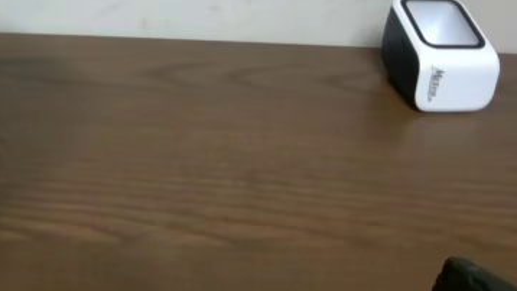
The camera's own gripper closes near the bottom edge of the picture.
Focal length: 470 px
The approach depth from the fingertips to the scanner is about 35.6 cm.
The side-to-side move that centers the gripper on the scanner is 23.7 cm right.
